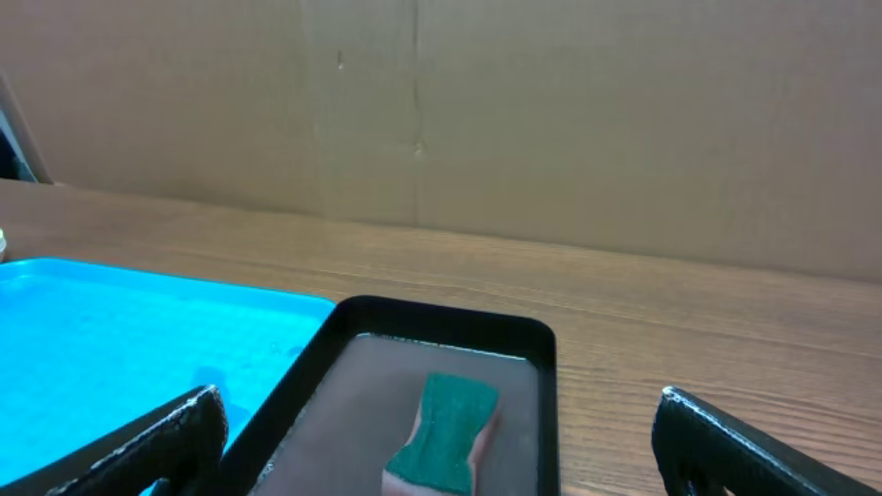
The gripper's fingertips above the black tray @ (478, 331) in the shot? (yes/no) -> No.
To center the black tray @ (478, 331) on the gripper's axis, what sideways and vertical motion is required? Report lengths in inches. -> The alignment correction needed for the black tray @ (478, 331) in gripper coordinates is 1.4 inches to the right and 6.2 inches down.
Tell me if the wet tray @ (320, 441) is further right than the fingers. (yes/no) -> no
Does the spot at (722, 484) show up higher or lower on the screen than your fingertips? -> The spot at (722, 484) is lower in the frame.
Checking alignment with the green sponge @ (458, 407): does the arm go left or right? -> Going by the photo, right.
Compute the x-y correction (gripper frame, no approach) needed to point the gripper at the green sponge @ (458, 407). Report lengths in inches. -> Move 0.5 inches to the right and 6.1 inches down.
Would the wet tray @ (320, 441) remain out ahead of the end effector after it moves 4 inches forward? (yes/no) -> yes
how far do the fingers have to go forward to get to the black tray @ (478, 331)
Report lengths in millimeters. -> It's 252 millimeters.
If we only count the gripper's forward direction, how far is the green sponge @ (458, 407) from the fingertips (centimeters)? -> The green sponge @ (458, 407): 15.9 centimeters.
